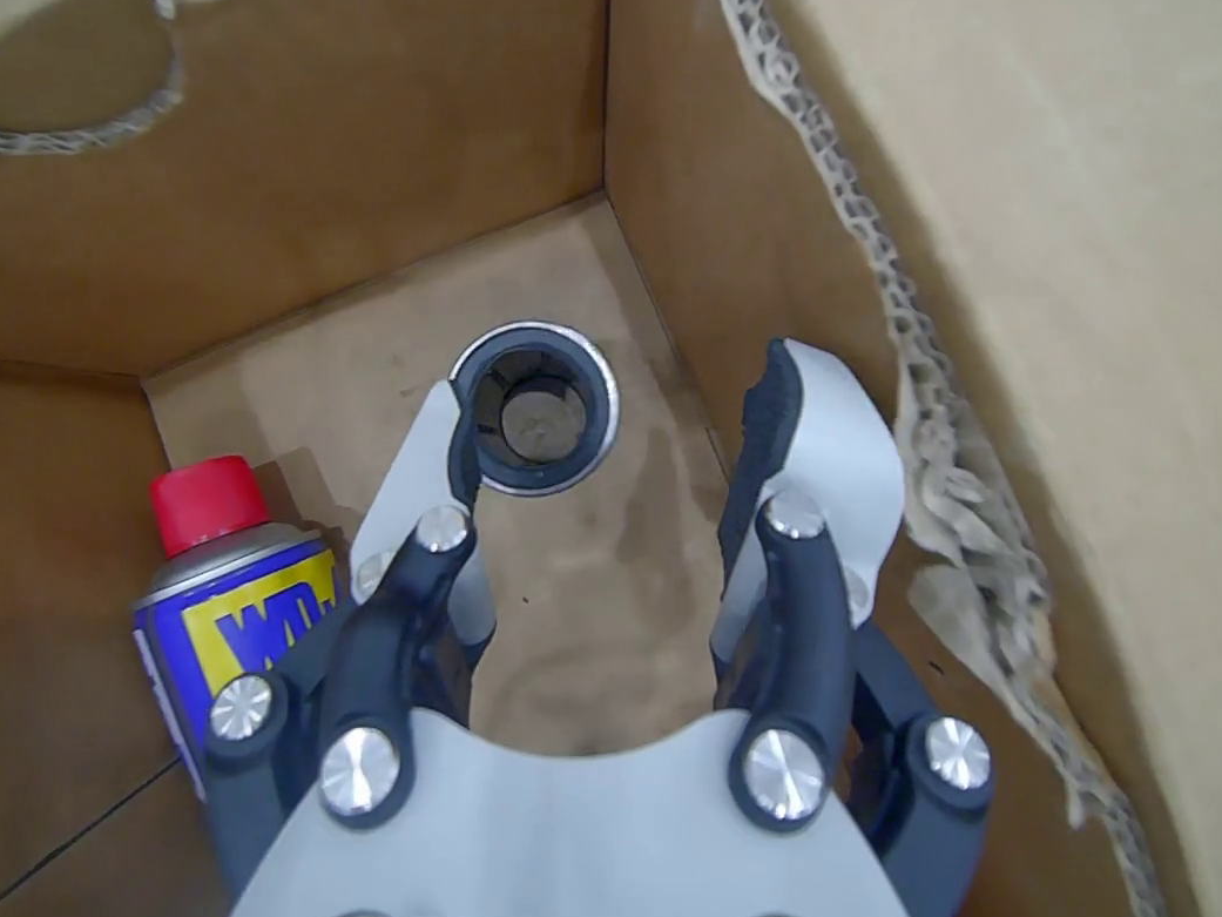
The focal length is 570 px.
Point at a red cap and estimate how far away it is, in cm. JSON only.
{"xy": [207, 500], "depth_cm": 18.7}
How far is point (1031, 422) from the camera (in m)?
0.075
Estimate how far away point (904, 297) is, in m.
0.084
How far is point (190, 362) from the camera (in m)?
0.237
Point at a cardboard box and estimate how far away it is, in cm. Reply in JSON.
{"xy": [947, 92], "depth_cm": 7.8}
